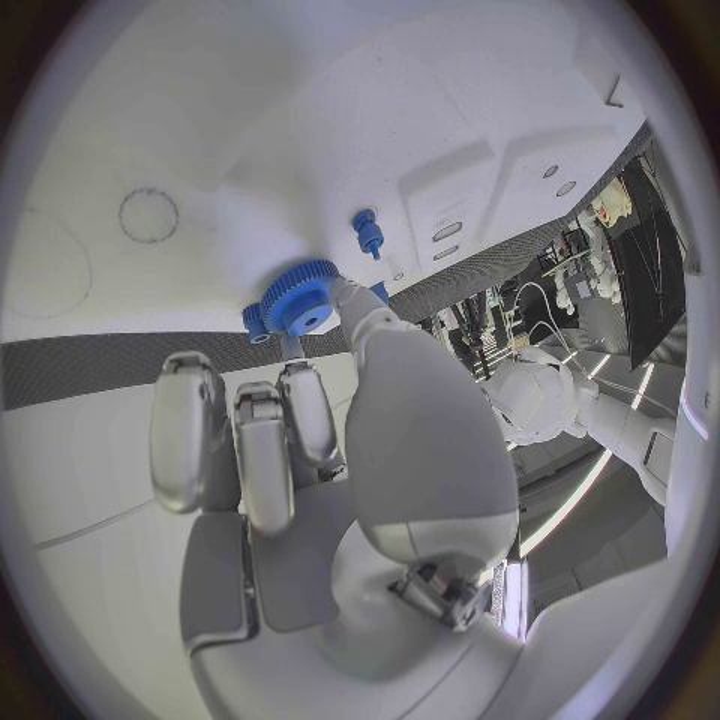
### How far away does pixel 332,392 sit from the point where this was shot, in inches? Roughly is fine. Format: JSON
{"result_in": 45}

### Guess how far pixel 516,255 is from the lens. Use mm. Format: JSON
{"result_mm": 278}

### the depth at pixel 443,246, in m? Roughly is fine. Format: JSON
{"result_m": 0.15}

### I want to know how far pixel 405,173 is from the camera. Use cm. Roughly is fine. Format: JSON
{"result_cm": 8}

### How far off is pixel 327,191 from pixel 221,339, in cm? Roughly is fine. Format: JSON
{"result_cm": 16}

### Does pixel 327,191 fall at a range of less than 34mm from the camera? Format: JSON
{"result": false}

